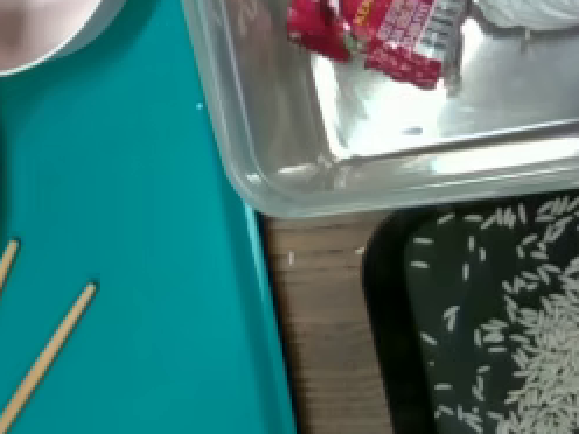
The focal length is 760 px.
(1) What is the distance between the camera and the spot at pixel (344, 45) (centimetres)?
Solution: 28.7 centimetres.
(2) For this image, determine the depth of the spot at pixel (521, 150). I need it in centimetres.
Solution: 30.0 centimetres.
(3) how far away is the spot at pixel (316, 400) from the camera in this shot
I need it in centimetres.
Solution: 32.1 centimetres.
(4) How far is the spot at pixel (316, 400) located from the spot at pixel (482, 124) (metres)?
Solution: 0.125 metres.
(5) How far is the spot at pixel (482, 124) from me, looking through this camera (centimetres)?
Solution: 30.2 centimetres.
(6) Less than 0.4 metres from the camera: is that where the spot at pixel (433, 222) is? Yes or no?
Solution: Yes.
